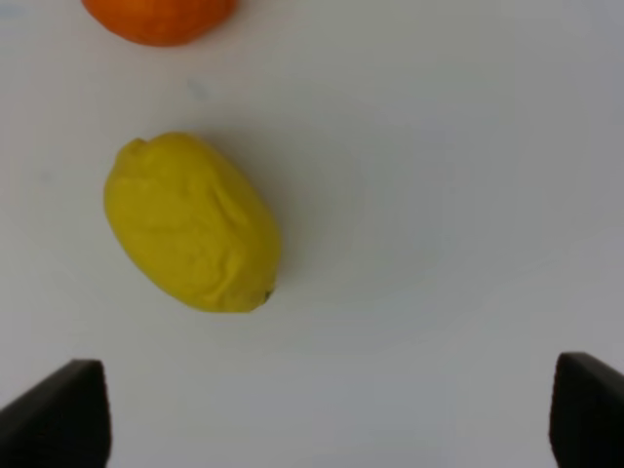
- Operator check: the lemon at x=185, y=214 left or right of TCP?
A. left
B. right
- A
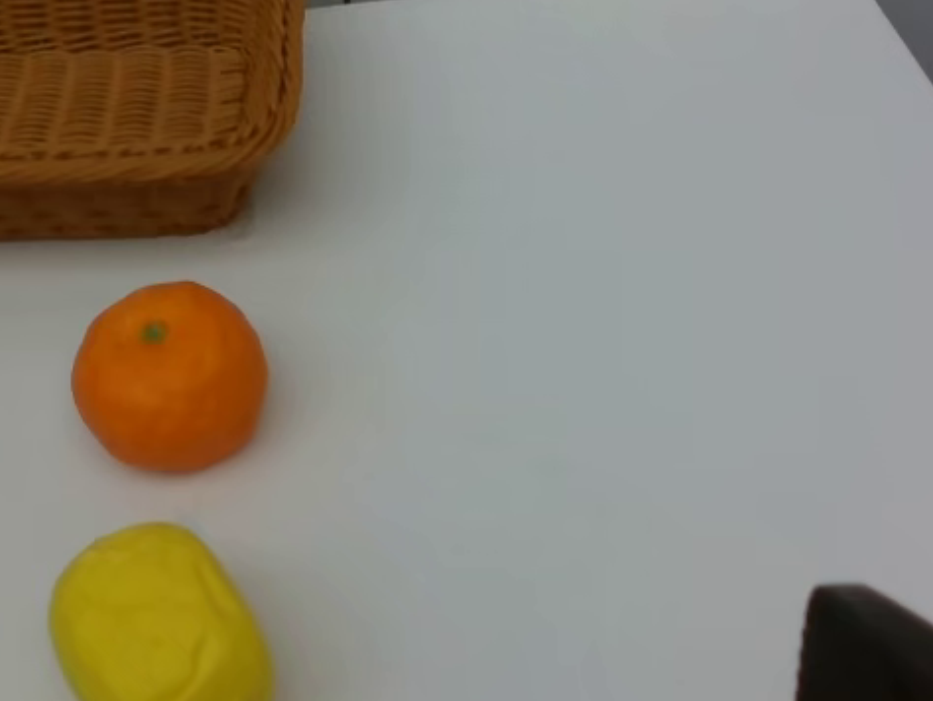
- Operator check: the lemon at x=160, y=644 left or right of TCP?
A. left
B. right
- A
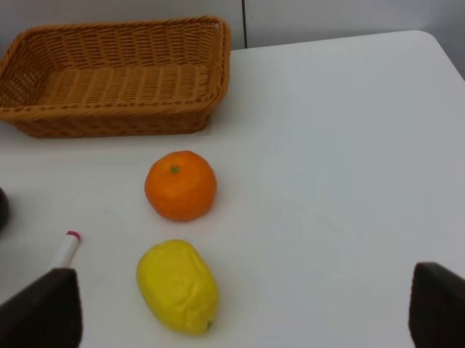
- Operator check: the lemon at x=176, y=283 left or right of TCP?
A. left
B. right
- A
